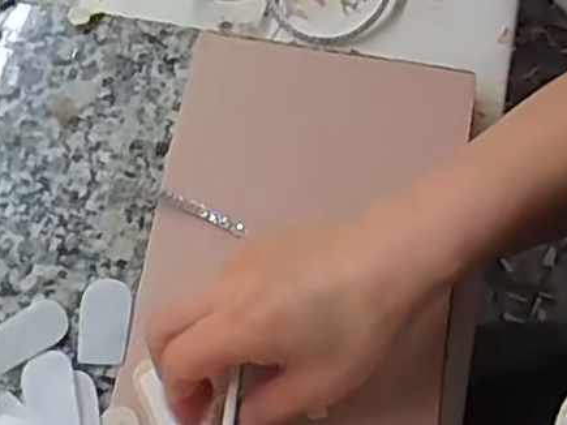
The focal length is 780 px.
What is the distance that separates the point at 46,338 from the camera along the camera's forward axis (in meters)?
0.389

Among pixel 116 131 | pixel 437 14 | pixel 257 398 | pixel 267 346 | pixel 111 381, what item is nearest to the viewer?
pixel 267 346

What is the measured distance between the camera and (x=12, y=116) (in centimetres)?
43.1

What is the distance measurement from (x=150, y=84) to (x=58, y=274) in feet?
0.391

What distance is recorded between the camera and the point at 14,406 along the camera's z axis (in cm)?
37.3

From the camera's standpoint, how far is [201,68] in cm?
44.3

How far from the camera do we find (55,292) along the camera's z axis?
398mm

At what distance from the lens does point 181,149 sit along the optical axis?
0.429m

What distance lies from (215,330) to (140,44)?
0.202 meters

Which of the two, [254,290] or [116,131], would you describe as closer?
[254,290]

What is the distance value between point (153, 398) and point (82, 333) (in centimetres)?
4.9

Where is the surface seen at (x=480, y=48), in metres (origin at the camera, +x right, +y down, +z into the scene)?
(0.119, -0.099, 0.480)

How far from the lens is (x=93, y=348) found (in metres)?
0.388

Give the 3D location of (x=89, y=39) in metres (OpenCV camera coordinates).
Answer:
(-0.112, -0.100, 0.448)

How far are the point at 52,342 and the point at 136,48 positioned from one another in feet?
0.565

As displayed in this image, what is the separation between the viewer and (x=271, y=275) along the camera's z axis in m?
0.317

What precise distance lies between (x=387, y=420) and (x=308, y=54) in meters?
0.206

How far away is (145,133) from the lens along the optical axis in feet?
1.412

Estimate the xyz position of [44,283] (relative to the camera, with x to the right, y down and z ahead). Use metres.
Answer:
(-0.123, 0.037, 0.400)

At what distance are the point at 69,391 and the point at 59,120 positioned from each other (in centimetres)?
15.0

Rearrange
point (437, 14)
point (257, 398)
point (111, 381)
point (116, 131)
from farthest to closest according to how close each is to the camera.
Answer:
point (437, 14)
point (116, 131)
point (111, 381)
point (257, 398)

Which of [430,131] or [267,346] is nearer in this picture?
[267,346]
